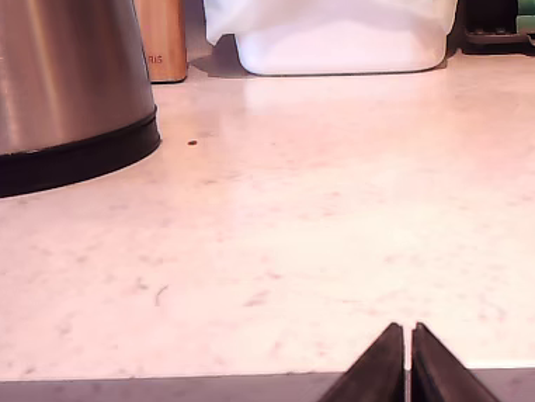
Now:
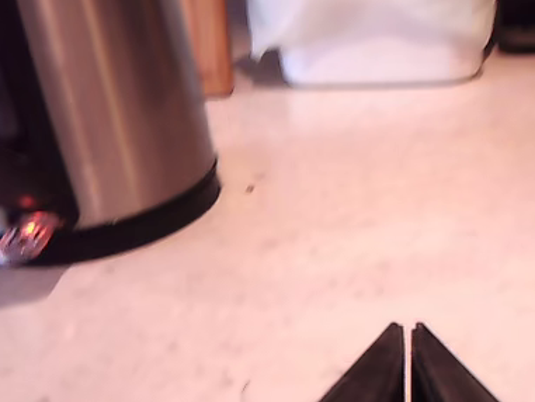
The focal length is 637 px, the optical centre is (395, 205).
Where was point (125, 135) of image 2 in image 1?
[49, 54]
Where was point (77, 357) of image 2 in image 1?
out of view
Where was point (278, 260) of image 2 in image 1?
[217, 193]
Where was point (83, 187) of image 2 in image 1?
out of view
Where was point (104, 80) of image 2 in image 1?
out of view
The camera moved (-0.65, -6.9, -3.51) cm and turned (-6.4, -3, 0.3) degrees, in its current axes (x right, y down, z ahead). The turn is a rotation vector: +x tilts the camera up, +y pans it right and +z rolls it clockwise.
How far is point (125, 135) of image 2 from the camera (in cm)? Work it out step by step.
Same point in image 1: (49, 54)
Lens distortion: small
With the camera's turn undone = (49, 54) rotated by (6.4, 3, -0.3) degrees = (80, -17)
Parallax in y = -17 − 135 = -152 px
Pixels from centre = -17 − 205 = -222 px
Depth = (focal length × move down − pixels from centre × move ahead) ÷ parallax = (637 × (-6.9) − (-222) × (-3.51)) ÷ (-152) = (-4395.3 − 779.22) ÷ (-152) = -5174.52 ÷ (-152) = 34.0 cm
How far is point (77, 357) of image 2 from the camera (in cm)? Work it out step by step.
Same point in image 1: out of view, so can't triangulate
Estimated depth ≈ 28.3 cm
